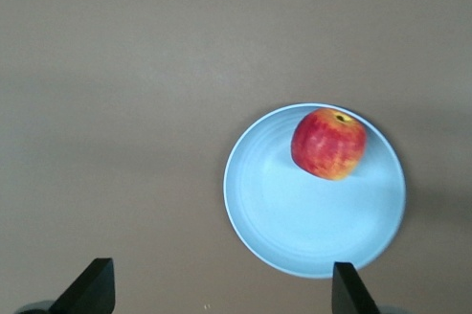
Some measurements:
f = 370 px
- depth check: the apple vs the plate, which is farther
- The plate
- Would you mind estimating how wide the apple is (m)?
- Around 0.069 m
